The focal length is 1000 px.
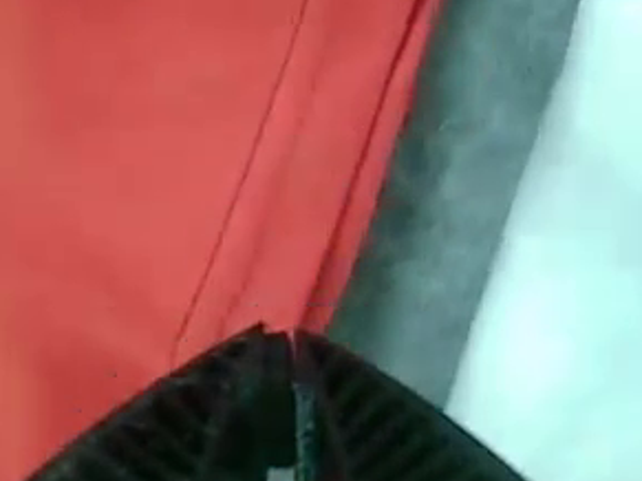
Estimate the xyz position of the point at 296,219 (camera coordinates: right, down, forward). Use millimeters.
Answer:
(-4, -4, 176)

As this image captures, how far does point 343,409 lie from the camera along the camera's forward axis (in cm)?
11.9

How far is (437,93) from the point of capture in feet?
0.60

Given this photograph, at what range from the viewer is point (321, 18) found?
0.17m

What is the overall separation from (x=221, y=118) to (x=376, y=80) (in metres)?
0.03

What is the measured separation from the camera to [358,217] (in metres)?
0.17

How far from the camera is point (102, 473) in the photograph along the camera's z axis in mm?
104

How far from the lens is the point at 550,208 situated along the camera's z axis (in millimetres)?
176

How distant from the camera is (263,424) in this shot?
12.5cm

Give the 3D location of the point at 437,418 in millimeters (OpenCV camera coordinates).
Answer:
(13, 20, 114)

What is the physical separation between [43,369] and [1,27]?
0.205 ft

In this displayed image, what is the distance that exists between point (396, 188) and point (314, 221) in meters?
0.02

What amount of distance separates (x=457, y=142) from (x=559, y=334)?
0.04 meters

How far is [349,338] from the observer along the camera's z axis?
20.0cm

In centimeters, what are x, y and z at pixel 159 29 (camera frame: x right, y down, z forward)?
(-2.7, -3.6, 17.1)

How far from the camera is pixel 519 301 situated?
183 millimetres
